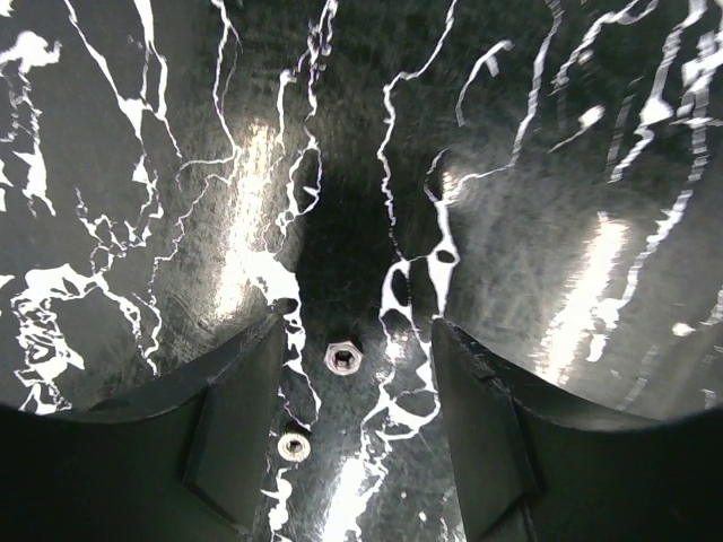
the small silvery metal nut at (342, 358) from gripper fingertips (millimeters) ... 25
